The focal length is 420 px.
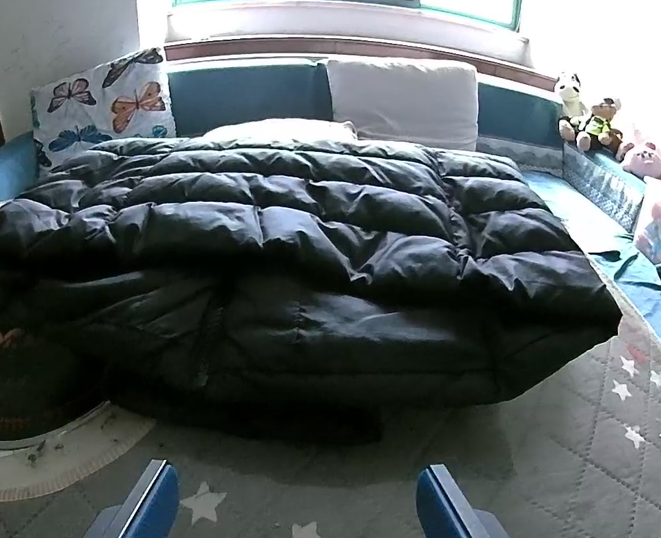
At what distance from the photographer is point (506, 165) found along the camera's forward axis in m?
0.31

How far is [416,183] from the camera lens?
0.902ft

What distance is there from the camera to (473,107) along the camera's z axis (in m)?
1.59

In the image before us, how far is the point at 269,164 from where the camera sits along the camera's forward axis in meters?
0.28

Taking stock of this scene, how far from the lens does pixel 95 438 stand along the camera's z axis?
19.3 centimetres

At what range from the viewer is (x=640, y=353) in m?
0.29

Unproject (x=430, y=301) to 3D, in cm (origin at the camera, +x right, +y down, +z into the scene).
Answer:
(5.1, 1.6, 21.1)

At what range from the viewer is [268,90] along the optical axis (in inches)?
60.87

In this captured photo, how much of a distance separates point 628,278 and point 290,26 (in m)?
1.95

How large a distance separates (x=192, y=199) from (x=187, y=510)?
0.601 ft

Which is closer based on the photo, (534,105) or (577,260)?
(577,260)

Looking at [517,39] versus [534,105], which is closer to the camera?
[534,105]

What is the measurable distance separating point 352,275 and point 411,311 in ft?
0.12

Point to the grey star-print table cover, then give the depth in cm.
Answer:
[635,464], 19.5 cm

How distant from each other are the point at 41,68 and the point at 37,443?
1941 mm

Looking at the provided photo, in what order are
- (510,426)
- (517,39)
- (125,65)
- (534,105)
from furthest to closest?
(517,39) → (534,105) → (125,65) → (510,426)

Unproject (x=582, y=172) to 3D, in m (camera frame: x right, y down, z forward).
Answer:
(1.110, -0.477, 1.580)

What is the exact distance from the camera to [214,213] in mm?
233
